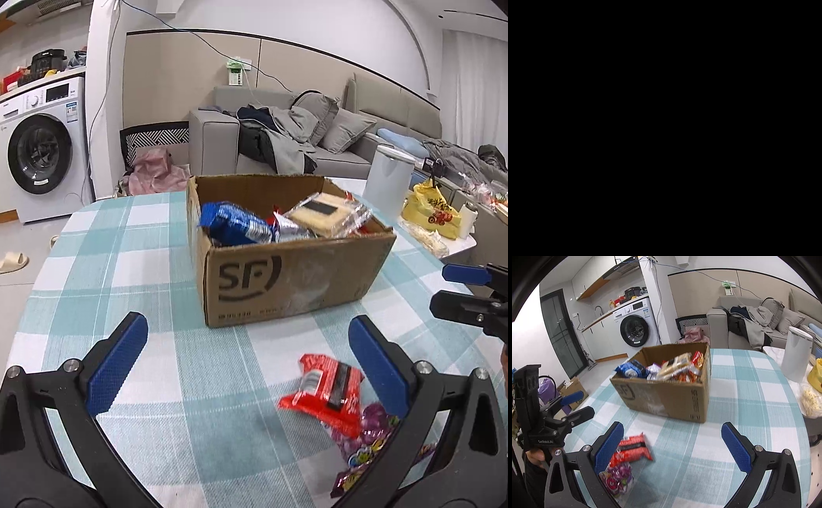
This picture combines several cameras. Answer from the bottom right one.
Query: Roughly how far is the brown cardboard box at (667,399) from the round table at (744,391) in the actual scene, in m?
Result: 0.210 meters
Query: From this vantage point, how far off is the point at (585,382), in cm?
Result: 188.3 centimeters
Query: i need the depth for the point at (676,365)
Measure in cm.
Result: 20.3 centimeters
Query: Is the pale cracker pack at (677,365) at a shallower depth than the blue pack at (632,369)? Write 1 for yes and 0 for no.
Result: 1
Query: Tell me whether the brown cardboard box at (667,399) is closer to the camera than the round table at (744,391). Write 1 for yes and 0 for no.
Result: 1
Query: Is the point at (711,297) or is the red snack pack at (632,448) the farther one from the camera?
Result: the point at (711,297)
